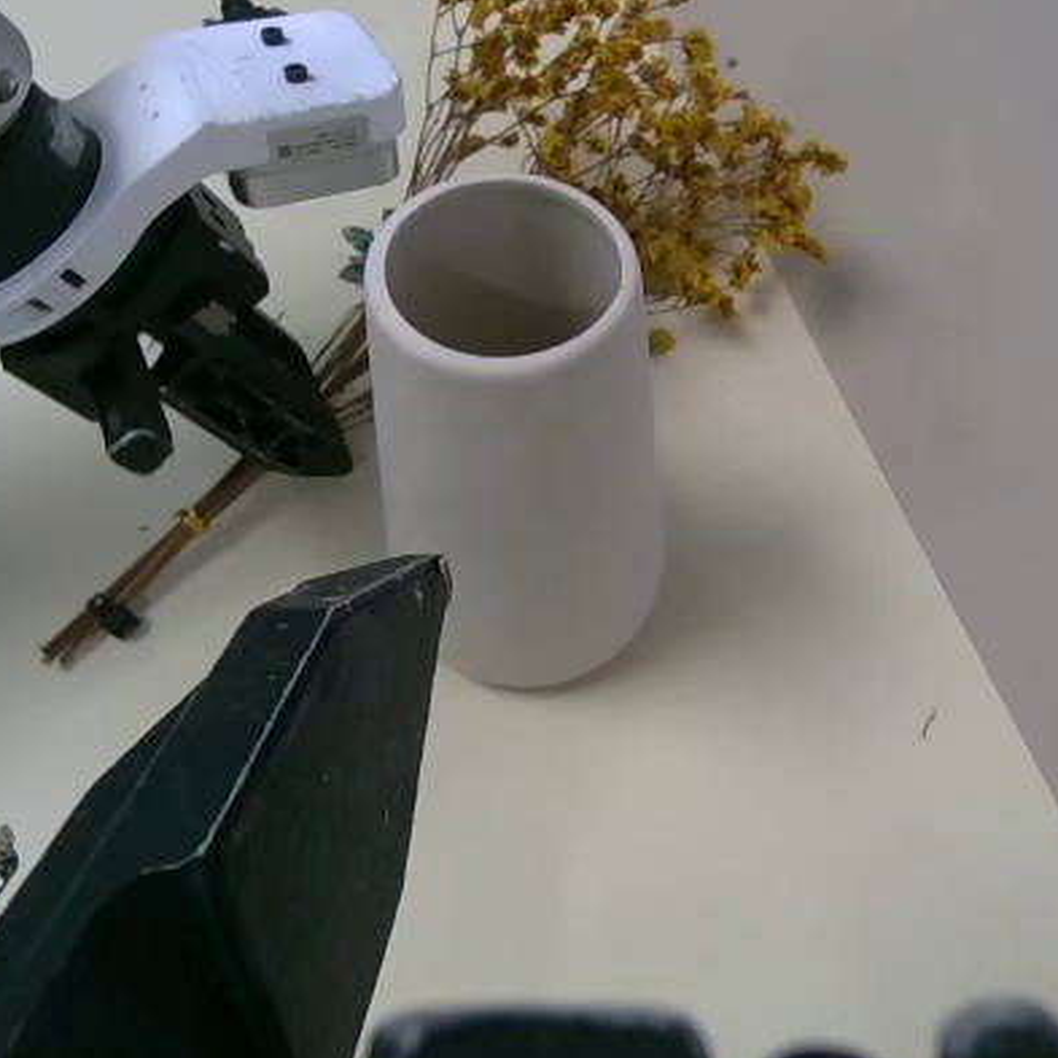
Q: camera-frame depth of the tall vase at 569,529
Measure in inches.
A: Around 10.2 inches.
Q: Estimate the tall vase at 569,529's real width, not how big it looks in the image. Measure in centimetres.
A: 6.5 centimetres, roughly.
